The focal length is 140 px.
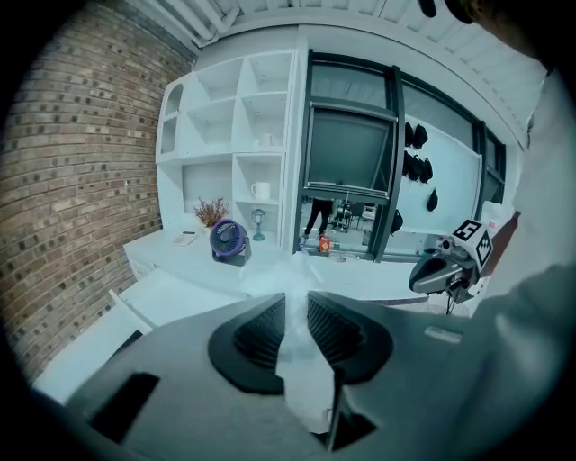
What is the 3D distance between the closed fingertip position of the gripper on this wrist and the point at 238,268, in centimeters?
50.5

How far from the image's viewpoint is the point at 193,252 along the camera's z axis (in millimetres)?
622

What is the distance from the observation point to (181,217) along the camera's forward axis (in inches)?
40.71

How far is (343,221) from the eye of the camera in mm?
1370

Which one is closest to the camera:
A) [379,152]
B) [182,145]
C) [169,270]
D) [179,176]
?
[169,270]

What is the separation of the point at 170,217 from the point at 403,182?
2.21 meters

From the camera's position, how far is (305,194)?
4.057ft

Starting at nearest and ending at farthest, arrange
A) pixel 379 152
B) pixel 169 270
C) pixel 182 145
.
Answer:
pixel 169 270, pixel 182 145, pixel 379 152

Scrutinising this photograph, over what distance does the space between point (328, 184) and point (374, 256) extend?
3.080 feet

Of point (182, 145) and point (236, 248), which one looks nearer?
point (236, 248)

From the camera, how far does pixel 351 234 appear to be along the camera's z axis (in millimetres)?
1422

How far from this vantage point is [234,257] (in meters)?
0.56

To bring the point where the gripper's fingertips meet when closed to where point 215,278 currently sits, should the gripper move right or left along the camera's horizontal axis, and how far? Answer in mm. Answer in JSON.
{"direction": "left", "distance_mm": 296}

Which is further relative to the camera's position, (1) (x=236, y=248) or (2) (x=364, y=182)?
(2) (x=364, y=182)

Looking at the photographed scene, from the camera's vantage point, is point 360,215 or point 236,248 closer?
point 236,248

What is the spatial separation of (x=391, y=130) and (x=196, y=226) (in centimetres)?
195.6

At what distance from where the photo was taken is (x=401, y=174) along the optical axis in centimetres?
102.6

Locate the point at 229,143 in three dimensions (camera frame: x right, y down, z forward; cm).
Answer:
(-45.2, -63.4, 86.1)

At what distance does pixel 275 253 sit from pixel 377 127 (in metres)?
1.49

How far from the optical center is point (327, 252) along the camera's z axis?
1.41 m

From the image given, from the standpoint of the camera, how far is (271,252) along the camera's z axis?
699 mm

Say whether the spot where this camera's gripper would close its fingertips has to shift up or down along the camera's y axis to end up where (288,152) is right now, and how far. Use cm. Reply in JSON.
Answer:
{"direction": "up", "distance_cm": 42.7}

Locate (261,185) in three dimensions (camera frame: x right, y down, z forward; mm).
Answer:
(-155, -238, 706)

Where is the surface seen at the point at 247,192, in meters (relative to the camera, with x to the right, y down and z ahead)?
(-0.277, -0.237, 0.835)

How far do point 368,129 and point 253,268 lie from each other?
1.53 meters

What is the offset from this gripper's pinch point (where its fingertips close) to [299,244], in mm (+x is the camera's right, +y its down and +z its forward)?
(91, 113, 1340)

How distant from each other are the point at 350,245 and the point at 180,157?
1722mm
